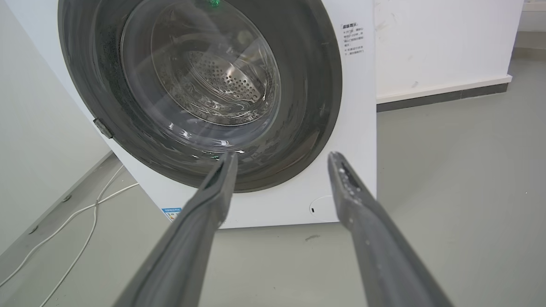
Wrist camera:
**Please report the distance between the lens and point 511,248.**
50.1 centimetres.

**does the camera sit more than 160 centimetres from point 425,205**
No.

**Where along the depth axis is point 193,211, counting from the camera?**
8.6 centimetres.

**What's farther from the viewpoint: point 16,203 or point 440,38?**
Point 16,203.

